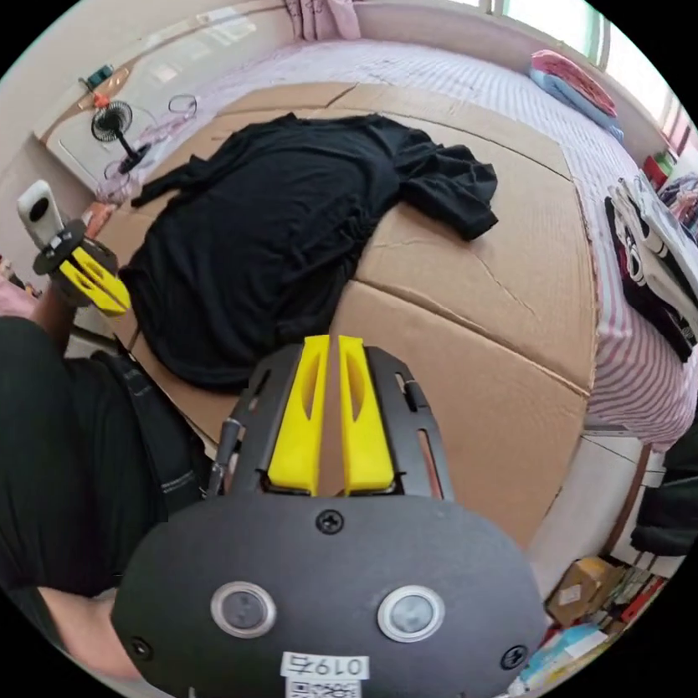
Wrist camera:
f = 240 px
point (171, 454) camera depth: 232 millimetres
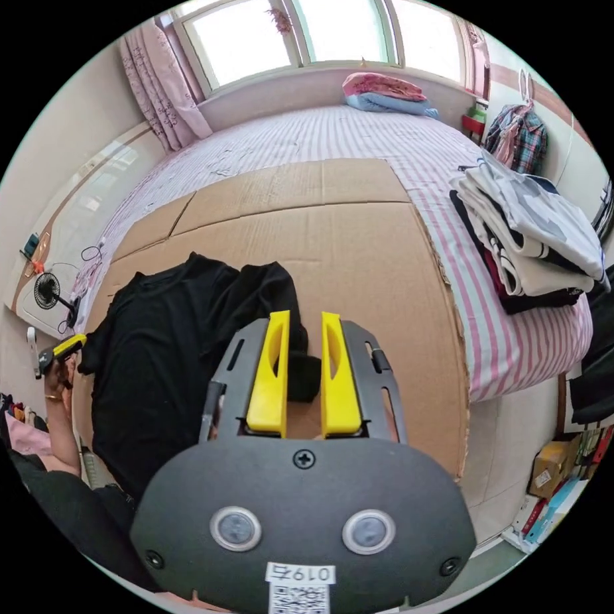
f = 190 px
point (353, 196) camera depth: 347 millimetres
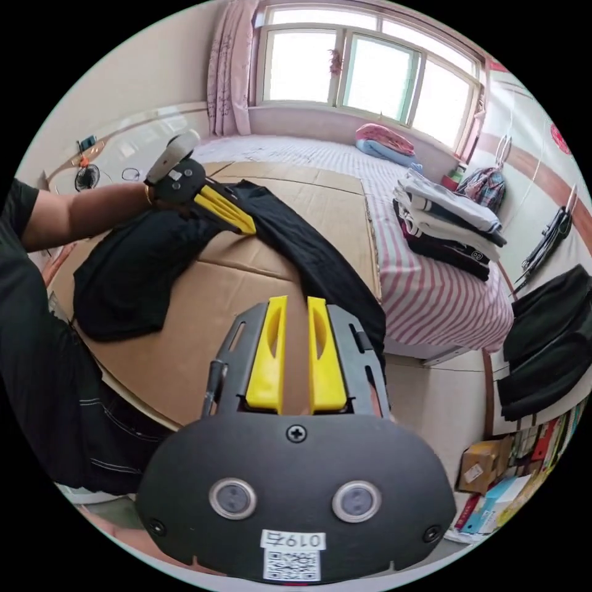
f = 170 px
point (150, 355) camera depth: 188 millimetres
